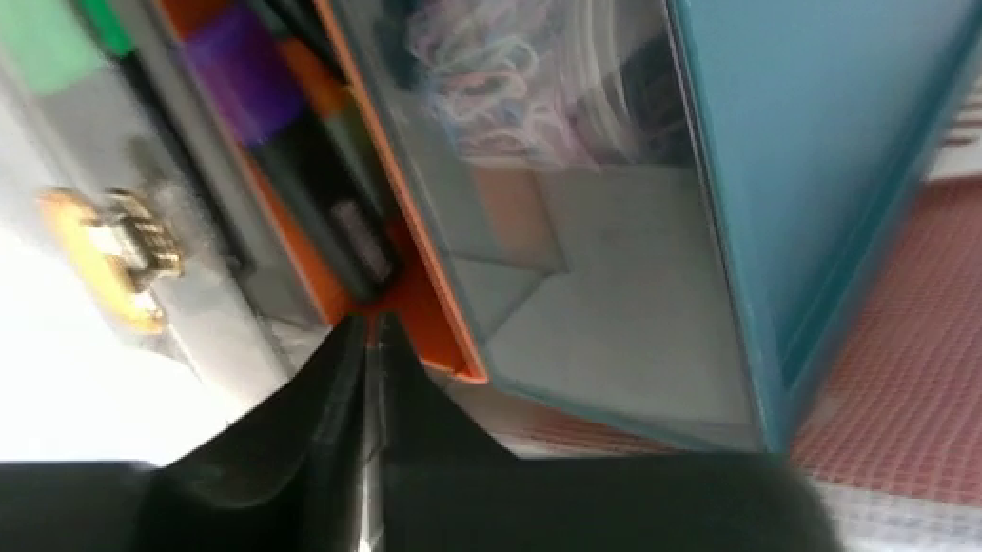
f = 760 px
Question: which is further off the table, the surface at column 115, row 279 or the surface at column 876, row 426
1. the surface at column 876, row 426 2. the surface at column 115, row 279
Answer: 1

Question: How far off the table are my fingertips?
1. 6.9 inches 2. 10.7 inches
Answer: 1

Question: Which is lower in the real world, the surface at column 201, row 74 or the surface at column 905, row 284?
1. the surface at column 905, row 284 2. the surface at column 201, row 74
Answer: 2

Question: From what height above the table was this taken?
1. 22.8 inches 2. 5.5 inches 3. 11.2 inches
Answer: 3

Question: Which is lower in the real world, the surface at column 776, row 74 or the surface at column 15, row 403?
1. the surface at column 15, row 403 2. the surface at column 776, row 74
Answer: 1

